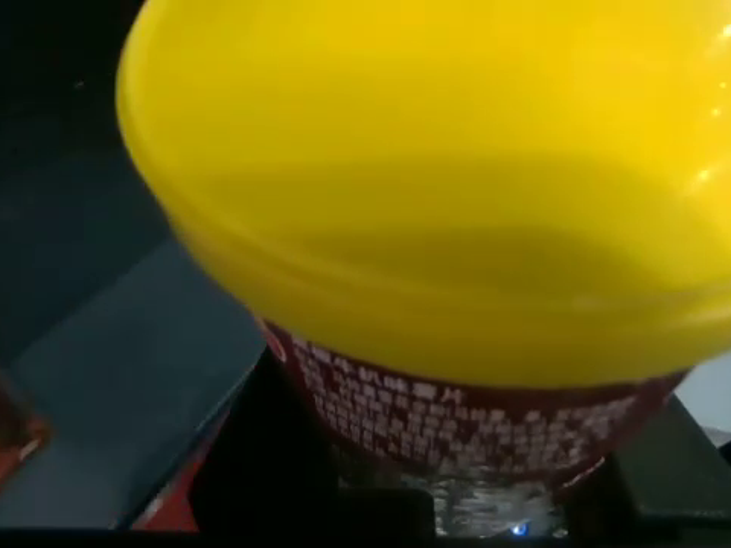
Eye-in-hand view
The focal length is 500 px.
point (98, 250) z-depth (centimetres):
37.1
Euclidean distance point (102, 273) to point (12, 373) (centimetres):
8.4
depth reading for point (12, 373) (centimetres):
30.5
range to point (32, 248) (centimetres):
36.2
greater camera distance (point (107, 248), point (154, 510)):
point (107, 248)
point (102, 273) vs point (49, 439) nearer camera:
point (49, 439)
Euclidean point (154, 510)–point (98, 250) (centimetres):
18.9
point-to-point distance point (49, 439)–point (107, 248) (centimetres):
14.1
